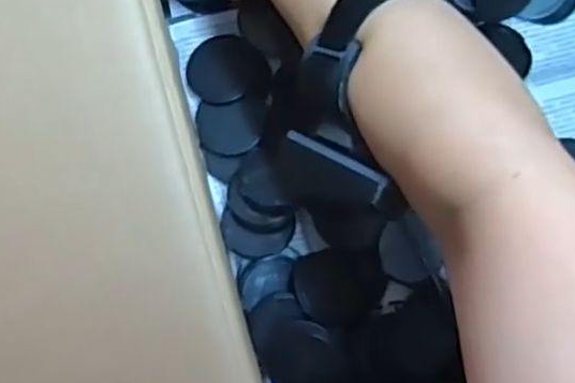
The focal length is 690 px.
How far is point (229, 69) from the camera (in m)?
0.48
